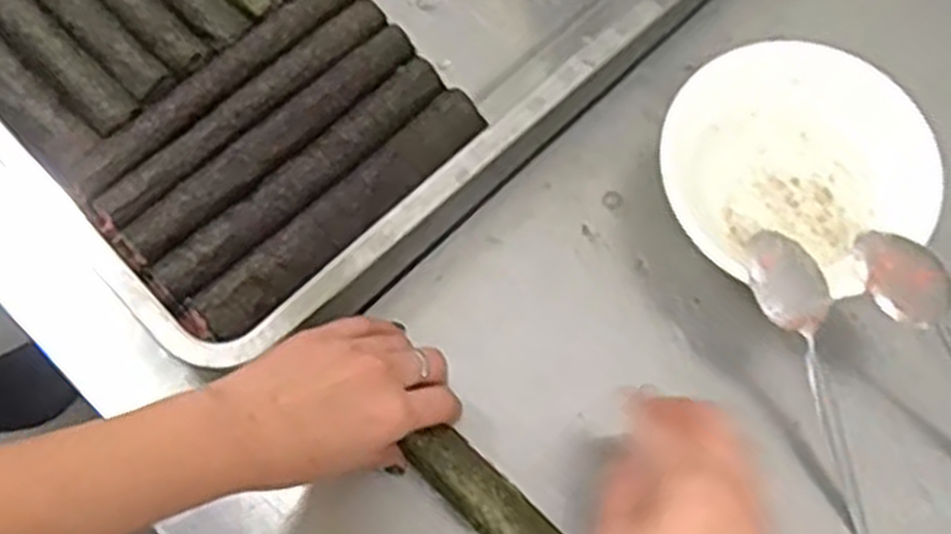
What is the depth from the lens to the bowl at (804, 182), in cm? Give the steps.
Edges: (659, 170), (944, 170)
Real span across the view ≈ 16.2 cm
Apparent span = 944 - 659 = 285 px
Focal length ≈ 950 px
Depth = focal length · real span / apparent span = 950 · 16.2 / 285 = 54.0 cm
